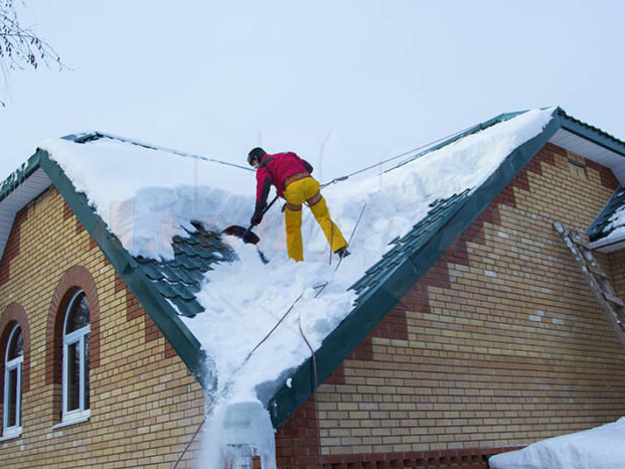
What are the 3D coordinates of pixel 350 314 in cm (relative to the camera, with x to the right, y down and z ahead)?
(30, 62, 549)

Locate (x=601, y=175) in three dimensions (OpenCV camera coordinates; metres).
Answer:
(4.06, -0.83, 9.96)

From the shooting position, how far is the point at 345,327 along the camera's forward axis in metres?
5.42

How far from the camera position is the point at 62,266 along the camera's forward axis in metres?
8.33

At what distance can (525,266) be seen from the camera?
7.93 meters

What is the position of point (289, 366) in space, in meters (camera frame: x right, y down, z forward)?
(-0.17, 0.95, 5.05)

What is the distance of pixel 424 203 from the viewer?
7.84 meters

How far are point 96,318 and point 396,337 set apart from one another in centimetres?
318

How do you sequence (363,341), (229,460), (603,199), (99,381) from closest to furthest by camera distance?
(229,460), (363,341), (99,381), (603,199)

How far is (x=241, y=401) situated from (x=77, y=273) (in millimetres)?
3909

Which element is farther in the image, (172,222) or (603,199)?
(603,199)

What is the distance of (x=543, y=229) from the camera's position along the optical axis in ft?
27.6

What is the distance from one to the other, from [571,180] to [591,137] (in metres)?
0.61

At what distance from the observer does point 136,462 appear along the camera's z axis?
6172 mm

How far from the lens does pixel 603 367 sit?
27.1ft

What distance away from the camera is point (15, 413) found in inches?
366

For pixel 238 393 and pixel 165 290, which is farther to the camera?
pixel 165 290

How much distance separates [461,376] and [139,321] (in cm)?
307

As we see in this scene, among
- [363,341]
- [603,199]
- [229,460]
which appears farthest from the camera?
[603,199]

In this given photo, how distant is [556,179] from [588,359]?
2.33 metres

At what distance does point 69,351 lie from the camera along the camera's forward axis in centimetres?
822

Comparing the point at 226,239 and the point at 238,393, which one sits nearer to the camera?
the point at 238,393

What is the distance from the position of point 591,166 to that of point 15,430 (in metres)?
8.37
